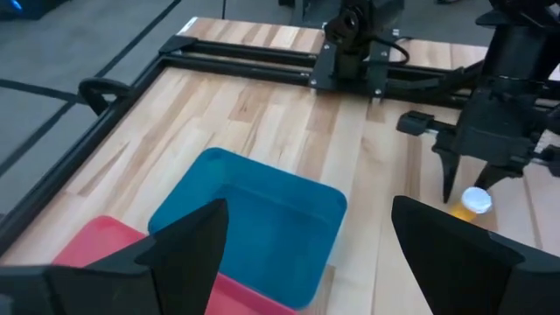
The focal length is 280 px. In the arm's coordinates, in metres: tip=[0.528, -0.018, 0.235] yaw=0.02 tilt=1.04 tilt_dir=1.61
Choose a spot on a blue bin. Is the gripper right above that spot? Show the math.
Blue bin: pixel (286, 209)
Spot straight below the gripper: below the image
Gap right in the image ≈ -0.015 m
Gap up in the image ≈ 0.130 m
Image right, in the arm's axes = (cos(yaw), sin(yaw)) = (cos(0.02), sin(0.02)) = (1.000, 0.020)
Image up, in the arm's axes = (-sin(yaw), cos(yaw)) = (-0.020, 1.000)
Move = gap right × image right + gap up × image up = -0.015 × (1.000, 0.020) + 0.130 × (-0.020, 1.000) = (-0.018, 0.130) m
Target = tip + move = (0.528, -0.018) + (-0.018, 0.130) = (0.510, 0.112) m
Length of the move = √((-0.018)² + 0.130²) = 0.131 m
Lined up (within 0.02 m)? 0.131 ≥ 0.02, so no
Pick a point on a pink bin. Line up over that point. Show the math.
Pink bin: pixel (106, 235)
Spot straight below the gripper: below the image
Gap right in the image ≈ -0.219 m
Gap up in the image ≈ 0.081 m
Image right, in the arm's axes = (cos(yaw), sin(yaw)) = (cos(0.02), sin(0.02)) = (1.000, 0.020)
Image up, in the arm's axes = (-sin(yaw), cos(yaw)) = (-0.020, 1.000)
Move = gap right × image right + gap up × image up = -0.219 × (1.000, 0.020) + 0.081 × (-0.020, 1.000) = (-0.221, 0.077) m
Target = tip + move = (0.528, -0.018) + (-0.221, 0.077) = (0.307, 0.059) m
Length of the move = √((-0.221)² + 0.077²) = 0.234 m
Already lined up (within 0.02 m)? 0.234 ≥ 0.02, so no
